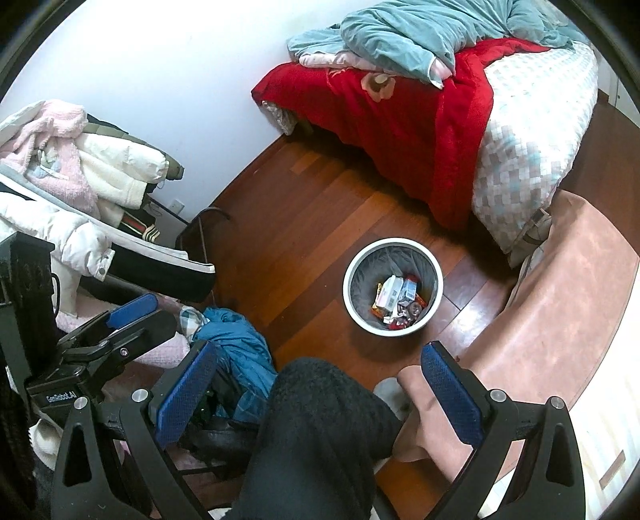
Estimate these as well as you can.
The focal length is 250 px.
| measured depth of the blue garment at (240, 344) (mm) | 767 |
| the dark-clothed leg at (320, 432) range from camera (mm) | 306 |
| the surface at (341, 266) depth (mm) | 949 |
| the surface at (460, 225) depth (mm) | 690 |
